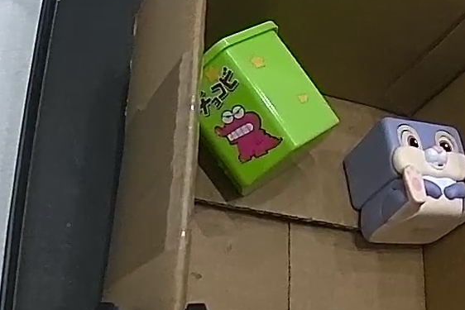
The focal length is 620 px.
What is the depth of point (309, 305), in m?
0.248
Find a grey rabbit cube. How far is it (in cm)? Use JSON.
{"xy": [411, 178], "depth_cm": 23.0}
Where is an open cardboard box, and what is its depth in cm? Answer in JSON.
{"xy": [355, 11], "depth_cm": 23.7}
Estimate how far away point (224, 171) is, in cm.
23.7
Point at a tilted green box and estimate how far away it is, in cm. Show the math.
Location: (263, 114)
Edges: (212, 45), (290, 159)
Span in pixels = sqrt((290 - 212)**2 + (159 - 45)**2) = 138 px
Actual span ~ 5.0 cm
Distance from the camera = focal length * actual span / span in pixels = 620 * 5.0 / 138 = 22.5 cm
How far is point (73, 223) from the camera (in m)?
0.247
